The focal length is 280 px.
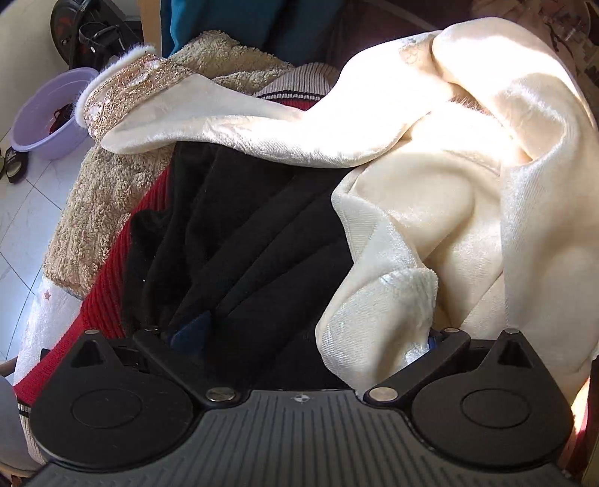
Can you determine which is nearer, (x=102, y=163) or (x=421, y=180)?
(x=421, y=180)

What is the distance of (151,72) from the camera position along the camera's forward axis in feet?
0.69

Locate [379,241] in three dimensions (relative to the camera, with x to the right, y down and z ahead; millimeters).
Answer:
(28, -2, 96)

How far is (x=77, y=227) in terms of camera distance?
6.06 inches

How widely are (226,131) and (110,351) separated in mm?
126

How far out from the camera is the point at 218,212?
0.473 ft

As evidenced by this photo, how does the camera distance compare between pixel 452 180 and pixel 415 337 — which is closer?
pixel 415 337

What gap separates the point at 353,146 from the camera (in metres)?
0.12

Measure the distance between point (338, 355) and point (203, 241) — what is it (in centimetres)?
9.2

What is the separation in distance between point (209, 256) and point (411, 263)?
99 mm

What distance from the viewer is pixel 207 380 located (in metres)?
0.06

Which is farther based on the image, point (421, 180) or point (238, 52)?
point (238, 52)

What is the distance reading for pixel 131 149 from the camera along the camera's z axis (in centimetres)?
16.5

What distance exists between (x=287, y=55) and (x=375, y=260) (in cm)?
30.3

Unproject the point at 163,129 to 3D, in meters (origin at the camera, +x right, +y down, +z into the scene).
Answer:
(-0.094, -0.080, 0.163)

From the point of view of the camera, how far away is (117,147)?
168 millimetres

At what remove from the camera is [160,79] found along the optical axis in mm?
209

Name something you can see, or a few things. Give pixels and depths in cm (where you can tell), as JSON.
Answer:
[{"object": "cream garment", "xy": [468, 180], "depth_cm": 10.6}, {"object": "cream robe", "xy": [449, 195]}, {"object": "black garment", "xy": [240, 240]}]
